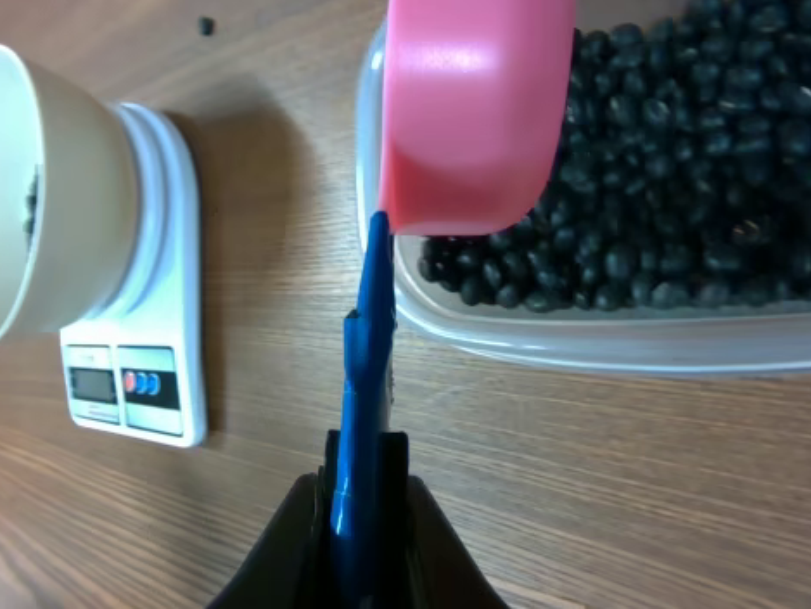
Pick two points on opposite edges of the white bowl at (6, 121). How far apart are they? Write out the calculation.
True size ≈ 13.3 cm
Edge pixels: (32, 64), (32, 331)
Size in the image = 331 - 64 = 267 px
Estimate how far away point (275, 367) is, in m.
0.310
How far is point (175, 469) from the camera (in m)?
0.366
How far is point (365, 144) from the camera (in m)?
0.179
